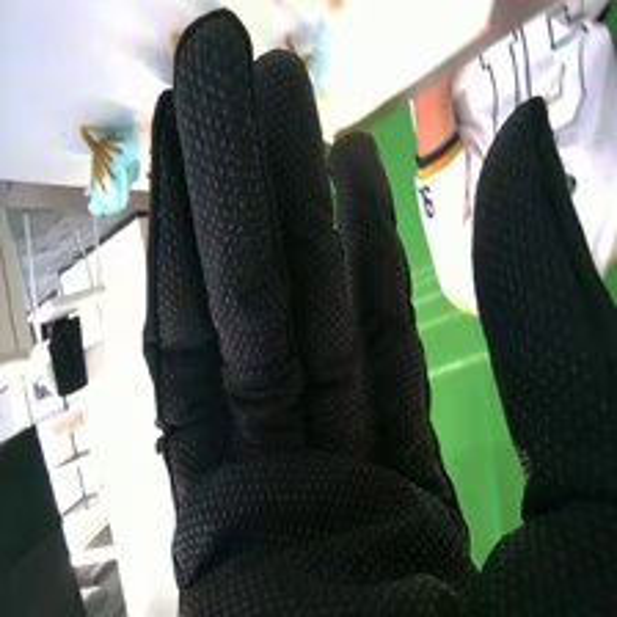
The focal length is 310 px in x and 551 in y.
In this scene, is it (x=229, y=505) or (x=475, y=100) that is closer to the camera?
(x=229, y=505)

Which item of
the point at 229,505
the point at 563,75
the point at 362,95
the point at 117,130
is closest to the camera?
the point at 229,505

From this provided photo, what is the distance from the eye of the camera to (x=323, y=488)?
7.4 cm

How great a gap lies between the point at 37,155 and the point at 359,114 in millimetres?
273

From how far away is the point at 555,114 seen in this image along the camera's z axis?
62.8 centimetres

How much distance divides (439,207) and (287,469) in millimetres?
710

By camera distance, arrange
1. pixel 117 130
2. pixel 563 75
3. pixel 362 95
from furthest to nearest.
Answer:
1. pixel 563 75
2. pixel 362 95
3. pixel 117 130

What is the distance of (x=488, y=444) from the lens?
105.4cm

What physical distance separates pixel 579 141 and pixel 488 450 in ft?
2.080

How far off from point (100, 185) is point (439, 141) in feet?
2.185

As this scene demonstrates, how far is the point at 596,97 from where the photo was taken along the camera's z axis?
615 mm

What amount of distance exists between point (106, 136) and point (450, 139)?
0.672 metres

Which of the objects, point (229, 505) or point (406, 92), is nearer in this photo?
point (229, 505)

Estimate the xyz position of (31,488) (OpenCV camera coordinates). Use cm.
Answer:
(-65.3, 24.0, 72.1)

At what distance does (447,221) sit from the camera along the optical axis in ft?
2.315

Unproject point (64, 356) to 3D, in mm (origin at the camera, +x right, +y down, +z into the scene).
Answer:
(-1768, 202, 2208)

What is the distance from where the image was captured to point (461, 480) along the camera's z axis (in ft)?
3.540

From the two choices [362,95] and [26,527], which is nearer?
[362,95]

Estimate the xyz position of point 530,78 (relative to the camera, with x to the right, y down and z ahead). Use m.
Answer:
(0.444, -0.261, 0.626)

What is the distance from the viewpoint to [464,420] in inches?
41.89

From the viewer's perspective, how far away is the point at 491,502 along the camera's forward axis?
1.066m

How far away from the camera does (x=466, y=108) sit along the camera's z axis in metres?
0.681
